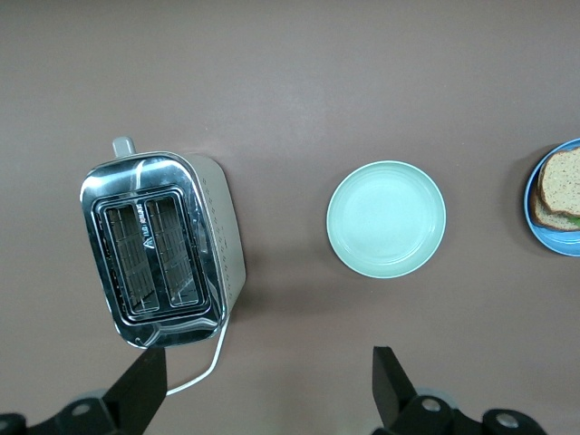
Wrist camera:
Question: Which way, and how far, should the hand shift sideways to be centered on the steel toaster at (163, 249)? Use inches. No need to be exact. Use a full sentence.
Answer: In the left-right direction, the steel toaster at (163, 249) is displaced from the claw by 6 in left.

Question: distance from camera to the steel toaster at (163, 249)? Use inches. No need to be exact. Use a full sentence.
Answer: The distance from the camera to the steel toaster at (163, 249) comes out to 17 in.

